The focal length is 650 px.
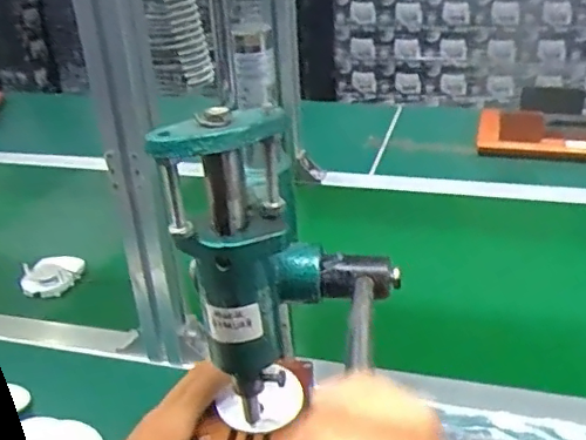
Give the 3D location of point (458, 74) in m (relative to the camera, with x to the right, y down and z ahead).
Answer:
(0.526, -0.461, 2.070)

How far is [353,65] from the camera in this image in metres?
2.09

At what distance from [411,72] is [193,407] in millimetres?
1795

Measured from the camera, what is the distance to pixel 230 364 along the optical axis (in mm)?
400

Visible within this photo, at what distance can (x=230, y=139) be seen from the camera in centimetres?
33.3

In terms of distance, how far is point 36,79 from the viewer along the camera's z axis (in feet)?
8.37

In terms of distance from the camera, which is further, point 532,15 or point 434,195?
point 532,15

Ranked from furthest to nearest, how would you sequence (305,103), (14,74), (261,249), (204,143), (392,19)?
1. (14,74)
2. (392,19)
3. (305,103)
4. (261,249)
5. (204,143)

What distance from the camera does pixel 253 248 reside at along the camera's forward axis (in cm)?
36.1

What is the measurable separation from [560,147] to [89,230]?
77.3 centimetres

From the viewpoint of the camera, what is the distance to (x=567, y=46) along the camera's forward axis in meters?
2.00

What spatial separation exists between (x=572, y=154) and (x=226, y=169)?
0.82 m

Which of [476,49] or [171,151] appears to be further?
[476,49]

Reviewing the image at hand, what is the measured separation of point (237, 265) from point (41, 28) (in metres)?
2.34

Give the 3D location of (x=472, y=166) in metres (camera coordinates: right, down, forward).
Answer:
(0.288, -0.086, 1.047)

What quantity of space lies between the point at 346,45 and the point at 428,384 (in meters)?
1.60

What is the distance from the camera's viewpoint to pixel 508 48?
6.683 feet

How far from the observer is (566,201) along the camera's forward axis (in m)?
0.92

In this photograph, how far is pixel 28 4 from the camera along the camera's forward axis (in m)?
2.35

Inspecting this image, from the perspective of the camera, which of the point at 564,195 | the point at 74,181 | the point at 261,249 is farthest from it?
the point at 74,181

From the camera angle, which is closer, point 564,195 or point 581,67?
point 564,195

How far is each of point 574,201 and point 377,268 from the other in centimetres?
63.4

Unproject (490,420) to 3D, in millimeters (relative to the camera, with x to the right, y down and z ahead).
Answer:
(172, 175, 569)
